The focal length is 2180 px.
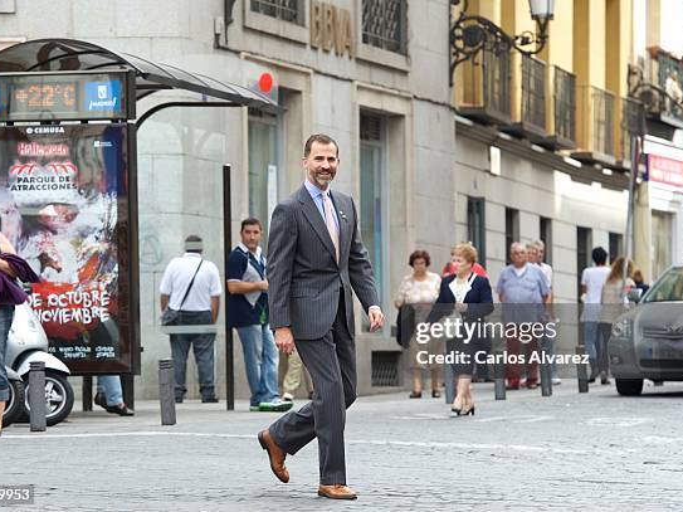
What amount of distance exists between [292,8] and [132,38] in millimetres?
3017

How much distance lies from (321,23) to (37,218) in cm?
857

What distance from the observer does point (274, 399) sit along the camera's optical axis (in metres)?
20.0

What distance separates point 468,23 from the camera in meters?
31.6

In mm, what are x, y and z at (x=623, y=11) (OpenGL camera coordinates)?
(5307, 4596, -41180)

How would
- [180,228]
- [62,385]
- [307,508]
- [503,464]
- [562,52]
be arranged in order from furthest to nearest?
[562,52] > [180,228] > [62,385] > [503,464] > [307,508]

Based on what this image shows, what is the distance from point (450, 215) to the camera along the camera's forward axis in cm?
3049

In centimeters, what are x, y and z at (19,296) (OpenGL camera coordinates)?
(-231, -29, -1564)

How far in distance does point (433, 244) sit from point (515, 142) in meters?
4.68

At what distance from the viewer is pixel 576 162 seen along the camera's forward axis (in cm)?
3799

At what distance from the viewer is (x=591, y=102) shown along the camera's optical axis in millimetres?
37988

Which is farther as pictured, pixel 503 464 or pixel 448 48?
pixel 448 48

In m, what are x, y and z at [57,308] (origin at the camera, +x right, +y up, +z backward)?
(-2.44, -0.45, -18.74)

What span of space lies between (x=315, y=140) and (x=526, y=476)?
8.17 ft

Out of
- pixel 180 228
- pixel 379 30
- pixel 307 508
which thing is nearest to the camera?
pixel 307 508

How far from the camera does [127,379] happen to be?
19.4 metres

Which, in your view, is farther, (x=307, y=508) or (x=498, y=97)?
(x=498, y=97)

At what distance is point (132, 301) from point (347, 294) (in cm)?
781

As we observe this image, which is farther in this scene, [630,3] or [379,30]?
[630,3]

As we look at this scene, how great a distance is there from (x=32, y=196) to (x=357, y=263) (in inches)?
309

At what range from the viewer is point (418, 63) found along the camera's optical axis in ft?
96.3

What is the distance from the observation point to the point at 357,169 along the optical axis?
27.5m

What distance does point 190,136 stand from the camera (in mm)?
23509
